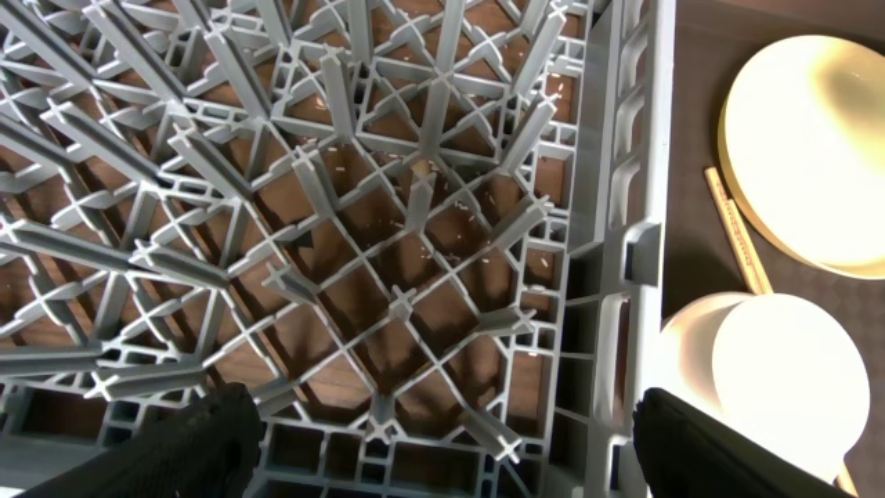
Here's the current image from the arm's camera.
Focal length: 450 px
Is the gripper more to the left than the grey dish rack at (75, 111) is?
No

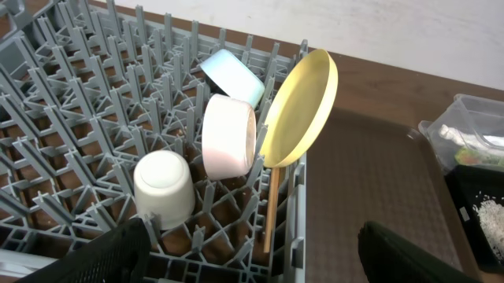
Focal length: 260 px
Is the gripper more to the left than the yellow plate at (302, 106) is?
Yes

